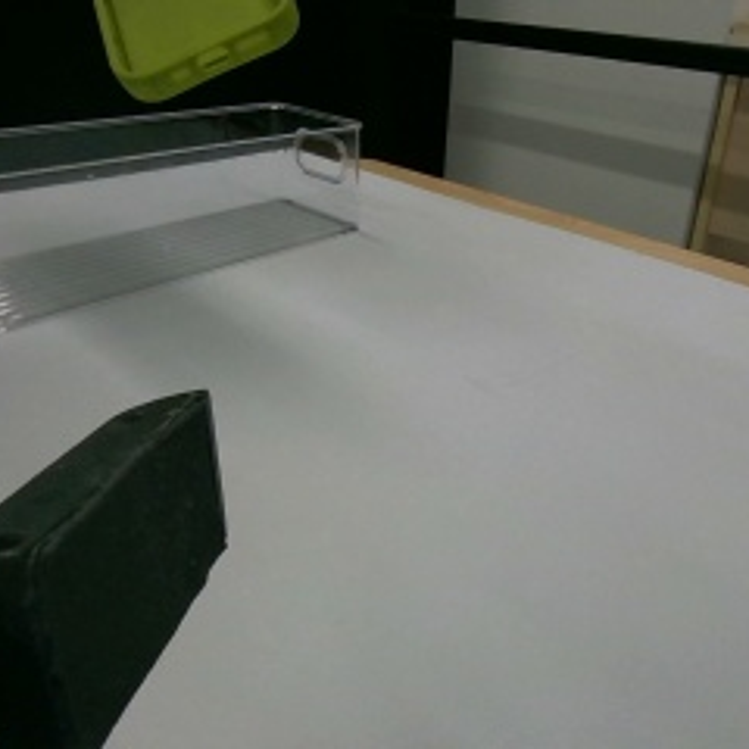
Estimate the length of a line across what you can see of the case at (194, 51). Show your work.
Actual span ≈ 6.7 cm
Opposite edges: (107, 51), (273, 51)
Span in the image = 273 - 107 = 166 px
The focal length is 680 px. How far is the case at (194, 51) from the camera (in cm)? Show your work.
Depth = focal length * actual span / span in the image = 680 * 6.7 / 166 = 27.4 cm
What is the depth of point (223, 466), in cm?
24.9
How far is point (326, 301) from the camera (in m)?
0.38
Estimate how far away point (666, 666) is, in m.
0.19
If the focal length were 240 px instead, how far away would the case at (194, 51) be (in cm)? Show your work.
Depth = focal length * actual span / span in the image = 240 * 6.7 / 166 = 9.7 cm
